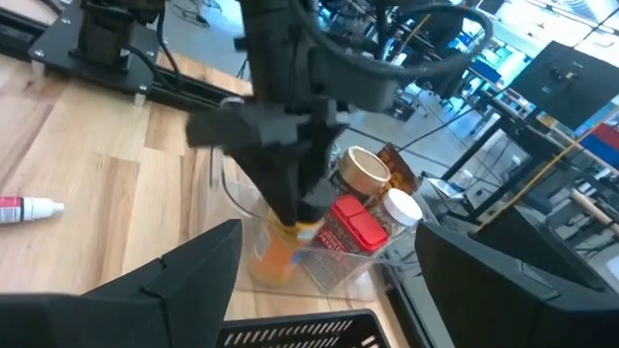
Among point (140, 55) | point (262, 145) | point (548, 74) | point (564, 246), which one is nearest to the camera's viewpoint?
point (262, 145)

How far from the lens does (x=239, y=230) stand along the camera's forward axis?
0.10 metres

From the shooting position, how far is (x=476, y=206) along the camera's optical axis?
2814 mm

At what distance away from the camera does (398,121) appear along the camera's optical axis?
4.32m

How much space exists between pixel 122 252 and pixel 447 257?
26.5cm

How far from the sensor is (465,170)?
310.0cm

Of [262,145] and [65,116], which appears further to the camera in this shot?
[65,116]

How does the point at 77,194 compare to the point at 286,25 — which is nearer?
the point at 286,25

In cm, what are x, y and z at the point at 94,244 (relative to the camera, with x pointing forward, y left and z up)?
(25.5, 17.5, -5.8)

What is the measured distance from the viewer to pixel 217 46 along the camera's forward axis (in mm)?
2938

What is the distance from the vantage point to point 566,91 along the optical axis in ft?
7.11

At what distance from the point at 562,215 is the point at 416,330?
2575mm

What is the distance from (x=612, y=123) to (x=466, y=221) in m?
2.13

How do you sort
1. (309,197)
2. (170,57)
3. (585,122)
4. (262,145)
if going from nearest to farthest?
1. (262,145)
2. (309,197)
3. (170,57)
4. (585,122)

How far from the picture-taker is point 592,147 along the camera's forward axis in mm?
3444

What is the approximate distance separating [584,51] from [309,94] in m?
2.71

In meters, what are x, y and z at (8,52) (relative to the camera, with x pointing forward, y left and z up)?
(0.356, 0.341, 0.137)

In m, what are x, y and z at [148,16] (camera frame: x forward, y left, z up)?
(0.396, 0.201, 0.197)

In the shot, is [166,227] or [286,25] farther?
[166,227]

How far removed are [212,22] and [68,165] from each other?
3.50 m

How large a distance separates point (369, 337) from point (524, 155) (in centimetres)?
311.1

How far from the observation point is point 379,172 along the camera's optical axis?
37.0 cm

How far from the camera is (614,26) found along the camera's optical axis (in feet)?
11.74
